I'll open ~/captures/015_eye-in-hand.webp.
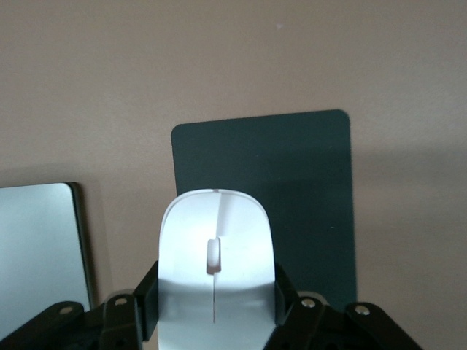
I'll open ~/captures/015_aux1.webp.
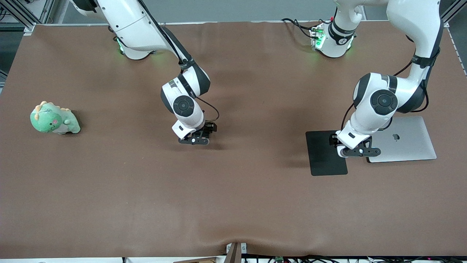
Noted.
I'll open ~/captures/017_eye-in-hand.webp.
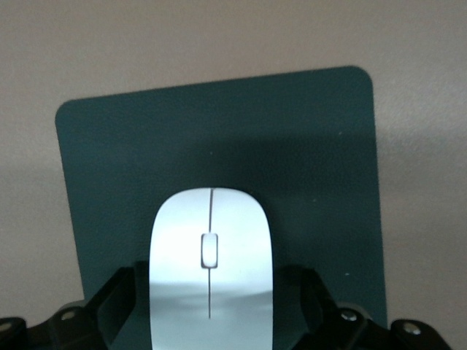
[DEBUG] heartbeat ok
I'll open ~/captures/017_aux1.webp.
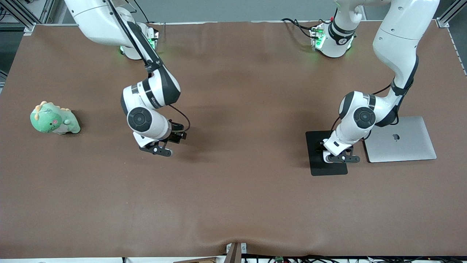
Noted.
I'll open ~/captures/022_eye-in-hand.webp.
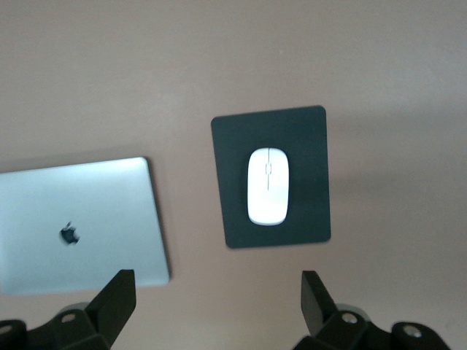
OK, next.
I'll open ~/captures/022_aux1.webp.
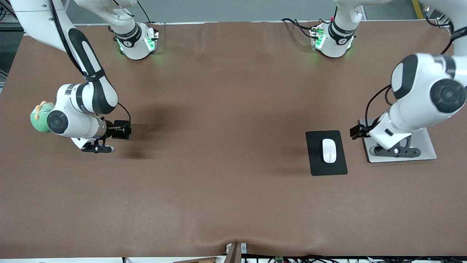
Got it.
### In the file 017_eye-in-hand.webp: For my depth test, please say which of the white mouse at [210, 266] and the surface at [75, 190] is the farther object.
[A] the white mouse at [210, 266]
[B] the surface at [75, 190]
B

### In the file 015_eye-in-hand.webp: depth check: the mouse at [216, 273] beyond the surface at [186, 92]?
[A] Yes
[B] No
B

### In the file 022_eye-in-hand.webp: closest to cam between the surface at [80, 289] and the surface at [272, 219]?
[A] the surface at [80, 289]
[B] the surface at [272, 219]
B

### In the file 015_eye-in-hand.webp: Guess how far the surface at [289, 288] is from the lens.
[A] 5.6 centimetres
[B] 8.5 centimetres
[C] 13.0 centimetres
C

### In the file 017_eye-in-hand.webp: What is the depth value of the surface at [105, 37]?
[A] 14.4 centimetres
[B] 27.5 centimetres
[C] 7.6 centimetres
A

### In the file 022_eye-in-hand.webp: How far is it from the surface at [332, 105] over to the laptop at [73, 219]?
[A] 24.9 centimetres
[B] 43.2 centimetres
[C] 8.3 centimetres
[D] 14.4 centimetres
B

